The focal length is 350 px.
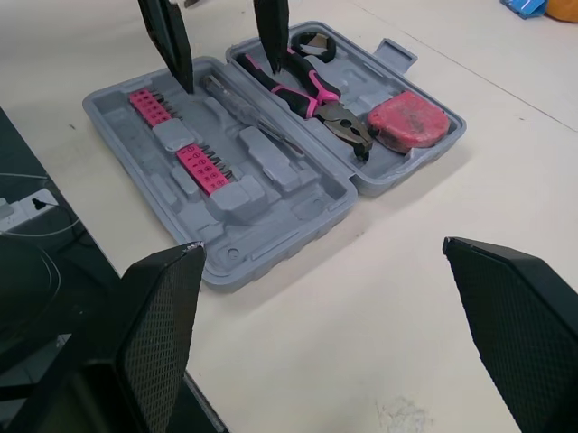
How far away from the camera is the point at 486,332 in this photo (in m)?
0.082

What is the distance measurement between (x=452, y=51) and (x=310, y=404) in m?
0.412

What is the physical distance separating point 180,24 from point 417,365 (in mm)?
250

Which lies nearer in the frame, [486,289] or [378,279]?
[486,289]

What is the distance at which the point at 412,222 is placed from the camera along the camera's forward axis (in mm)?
258

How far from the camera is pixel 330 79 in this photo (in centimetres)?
32.9

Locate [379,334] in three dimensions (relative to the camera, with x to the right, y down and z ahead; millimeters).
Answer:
(52, 69, 210)

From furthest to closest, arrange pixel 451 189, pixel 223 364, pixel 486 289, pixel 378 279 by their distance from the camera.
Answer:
1. pixel 451 189
2. pixel 378 279
3. pixel 223 364
4. pixel 486 289

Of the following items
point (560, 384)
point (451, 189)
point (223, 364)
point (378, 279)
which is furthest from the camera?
point (451, 189)

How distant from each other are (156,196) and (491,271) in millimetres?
208

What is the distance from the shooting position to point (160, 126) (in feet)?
0.885

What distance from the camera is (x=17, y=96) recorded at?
302 mm

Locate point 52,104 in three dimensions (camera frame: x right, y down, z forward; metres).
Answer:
(-0.205, -0.097, 0.301)

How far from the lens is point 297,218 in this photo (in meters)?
0.243

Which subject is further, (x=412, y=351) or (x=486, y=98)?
(x=486, y=98)

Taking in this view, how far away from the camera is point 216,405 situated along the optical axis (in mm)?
183

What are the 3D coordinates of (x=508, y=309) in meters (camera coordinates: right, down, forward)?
(0.045, 0.019, 0.073)

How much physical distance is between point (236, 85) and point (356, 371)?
0.242 meters

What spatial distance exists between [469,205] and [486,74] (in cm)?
20.6

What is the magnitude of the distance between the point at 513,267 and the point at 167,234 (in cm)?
20.7

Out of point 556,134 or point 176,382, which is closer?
point 176,382

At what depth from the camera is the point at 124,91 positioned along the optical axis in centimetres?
29.1

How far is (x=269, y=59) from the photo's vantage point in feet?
0.841
